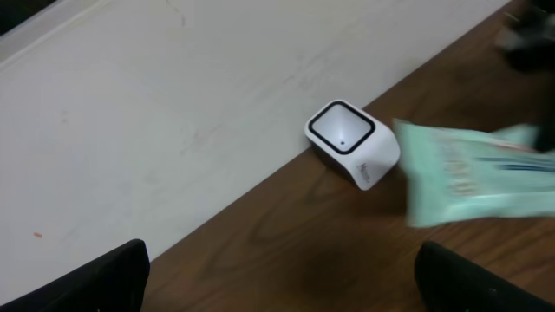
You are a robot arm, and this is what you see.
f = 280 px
Find the true width of the white barcode scanner.
Answer: 9.2 centimetres
From this vantage point, how far off is the white barcode scanner?
Answer: 39.7 centimetres
How long is the white barcode scanner in reality?
Answer: 13.9 centimetres
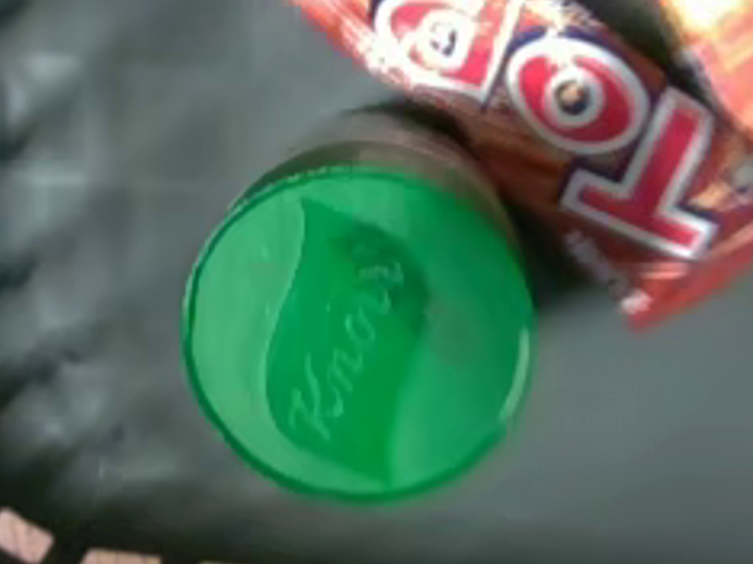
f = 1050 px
Find the true width of the green-lidded jar.
Answer: 5.5 centimetres
From this vantage point, how far off is the green-lidded jar?
Answer: 15.8 centimetres
